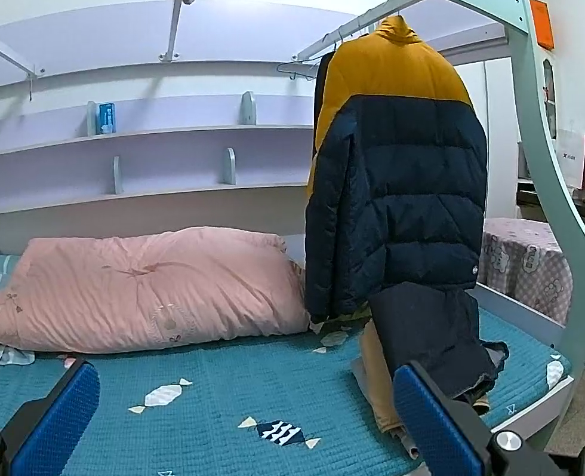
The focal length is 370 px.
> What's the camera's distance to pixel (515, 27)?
~77 cm
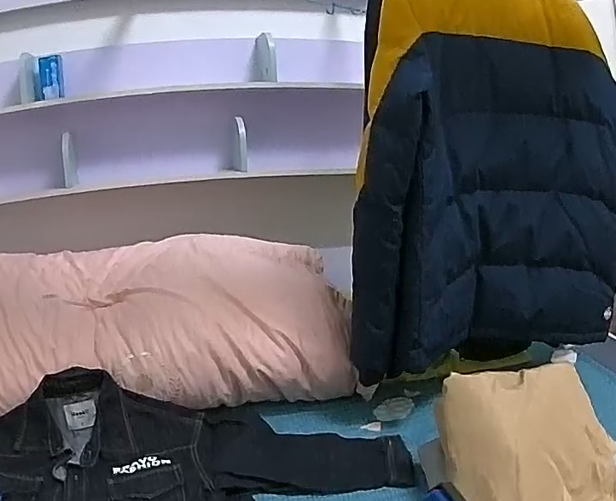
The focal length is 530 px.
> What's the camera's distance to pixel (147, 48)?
~132 cm
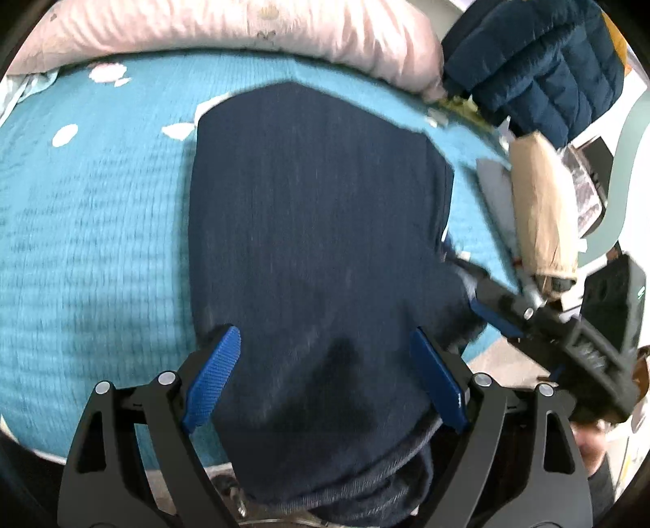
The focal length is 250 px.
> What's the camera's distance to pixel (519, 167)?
~32 cm
